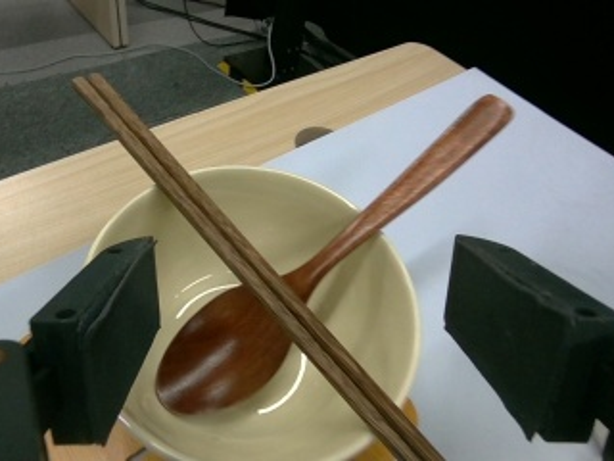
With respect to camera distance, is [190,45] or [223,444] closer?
[223,444]

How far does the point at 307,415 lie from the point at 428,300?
0.113 meters

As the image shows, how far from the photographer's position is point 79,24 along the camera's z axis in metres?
1.473

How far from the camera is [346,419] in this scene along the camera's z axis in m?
0.147

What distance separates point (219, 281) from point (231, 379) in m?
0.054

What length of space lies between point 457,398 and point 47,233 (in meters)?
0.246

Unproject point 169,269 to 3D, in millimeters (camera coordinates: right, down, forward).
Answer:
(-63, 18, 186)

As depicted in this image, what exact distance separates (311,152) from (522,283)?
0.779ft

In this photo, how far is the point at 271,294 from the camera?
0.456 feet

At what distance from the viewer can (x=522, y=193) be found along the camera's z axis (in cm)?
33.6

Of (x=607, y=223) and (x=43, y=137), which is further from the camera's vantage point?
(x=43, y=137)

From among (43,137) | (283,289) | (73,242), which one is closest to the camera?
(283,289)

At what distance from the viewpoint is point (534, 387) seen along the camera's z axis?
73mm

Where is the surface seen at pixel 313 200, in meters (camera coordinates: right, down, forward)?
(0.002, -0.013, 0.187)

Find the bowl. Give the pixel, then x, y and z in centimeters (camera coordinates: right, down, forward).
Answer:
(363, 289), at (2.4, 2.6, 18.4)

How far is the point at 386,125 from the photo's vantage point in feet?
1.138

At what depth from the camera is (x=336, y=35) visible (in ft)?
4.629

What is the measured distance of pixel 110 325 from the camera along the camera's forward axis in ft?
0.224
